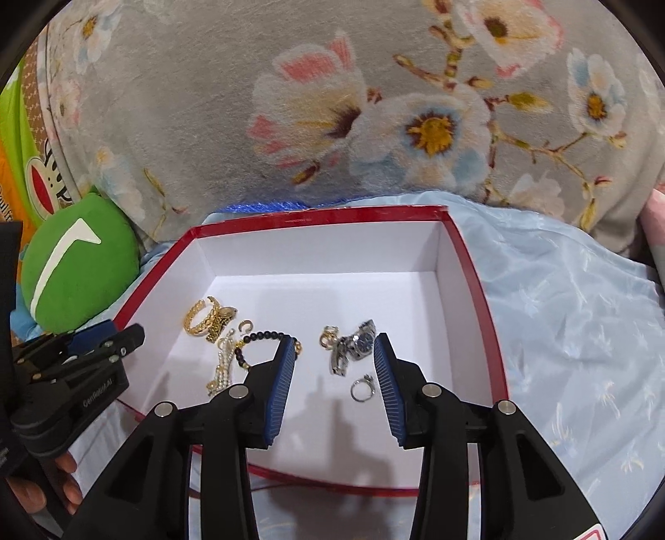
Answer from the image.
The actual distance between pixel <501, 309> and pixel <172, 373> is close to 39 centimeters.
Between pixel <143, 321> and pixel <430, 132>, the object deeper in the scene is pixel <430, 132>.
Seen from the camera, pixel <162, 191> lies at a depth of 38 centimeters.
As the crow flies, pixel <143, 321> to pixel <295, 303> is 18 centimeters.
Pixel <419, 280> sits 29 centimeters from the camera.
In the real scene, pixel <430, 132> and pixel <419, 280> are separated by 20 centimeters, point to point.
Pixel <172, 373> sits 24 centimeters from the camera.
